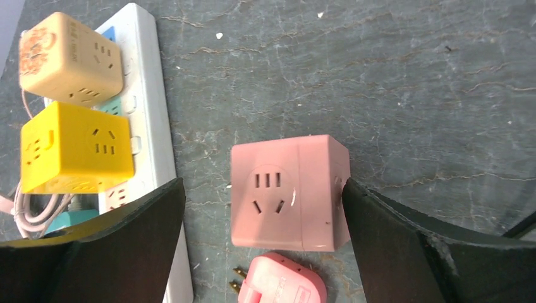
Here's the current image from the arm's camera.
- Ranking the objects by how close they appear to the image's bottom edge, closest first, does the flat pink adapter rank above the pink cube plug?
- yes
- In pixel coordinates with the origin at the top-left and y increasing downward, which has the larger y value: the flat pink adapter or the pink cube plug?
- the flat pink adapter
